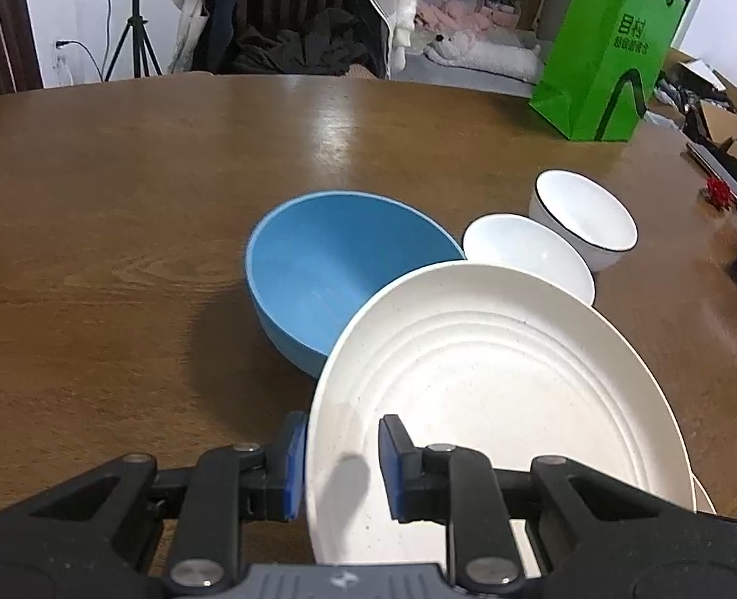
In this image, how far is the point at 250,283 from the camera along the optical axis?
291 mm

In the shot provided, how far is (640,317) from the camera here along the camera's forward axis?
47.0cm

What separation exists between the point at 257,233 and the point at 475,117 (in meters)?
0.462

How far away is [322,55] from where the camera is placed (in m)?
1.208

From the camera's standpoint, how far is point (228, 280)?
388 millimetres

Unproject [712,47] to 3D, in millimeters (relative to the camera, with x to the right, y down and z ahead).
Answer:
(2087, -1508, 2236)

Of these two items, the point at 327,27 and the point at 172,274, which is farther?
the point at 327,27

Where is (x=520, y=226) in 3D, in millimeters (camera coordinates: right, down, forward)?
(132, -63, 422)

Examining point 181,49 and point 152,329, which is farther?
point 181,49

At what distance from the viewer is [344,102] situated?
2.021 ft

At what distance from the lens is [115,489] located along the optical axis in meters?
0.077

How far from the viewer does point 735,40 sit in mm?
2135

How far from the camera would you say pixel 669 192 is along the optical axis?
683 mm

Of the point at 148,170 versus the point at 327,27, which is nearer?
the point at 148,170

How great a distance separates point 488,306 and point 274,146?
380 millimetres

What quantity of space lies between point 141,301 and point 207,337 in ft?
0.204

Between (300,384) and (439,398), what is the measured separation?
170 mm

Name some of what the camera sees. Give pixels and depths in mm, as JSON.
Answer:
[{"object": "blue bowl", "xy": [336, 271], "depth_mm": 388}]
